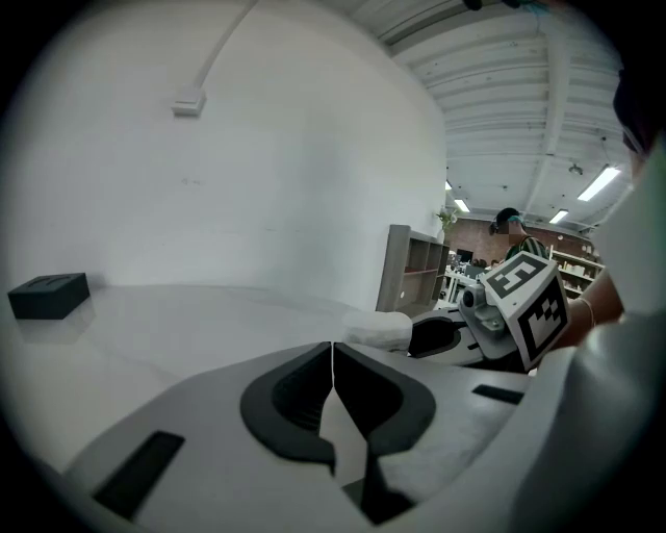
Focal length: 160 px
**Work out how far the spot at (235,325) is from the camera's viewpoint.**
Around 269 millimeters

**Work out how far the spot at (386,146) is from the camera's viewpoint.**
Around 728 millimeters

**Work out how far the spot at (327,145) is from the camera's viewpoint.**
Around 548 millimeters

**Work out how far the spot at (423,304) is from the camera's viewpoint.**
Around 1284 millimeters

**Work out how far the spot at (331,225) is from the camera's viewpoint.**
Around 654 millimeters

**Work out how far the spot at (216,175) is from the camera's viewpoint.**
Around 375 millimeters

